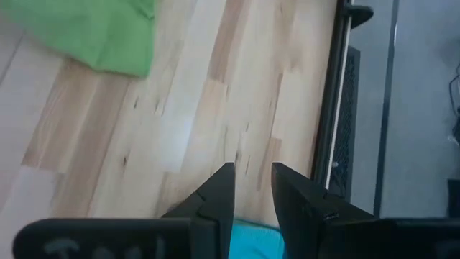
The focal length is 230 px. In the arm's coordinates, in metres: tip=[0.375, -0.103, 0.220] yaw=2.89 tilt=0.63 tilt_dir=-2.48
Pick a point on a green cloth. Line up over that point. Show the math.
Green cloth: at (98, 29)
Where the gripper would land: (170, 162)
Gap right in the picture ≈ -0.099 m
Gap up in the picture ≈ 0.171 m
Picture right, in the arm's axes = (cos(yaw), sin(yaw)) = (cos(2.89), sin(2.89)) = (-0.969, 0.249)
Picture up, in the arm's axes = (-sin(yaw), cos(yaw)) = (-0.249, -0.969)
Move = gap right · picture right + gap up · picture up = -0.099 · (-0.969, 0.249) + 0.171 · (-0.249, -0.969) = (0.053, -0.190) m
Target = tip + move = (0.375, -0.103) + (0.053, -0.190) = (0.428, -0.293) m
Length of the move = √(0.053² + (-0.190)²) = 0.197 m
Lined up before the move (within 0.02 m)? 0.197 ≥ 0.02, so no
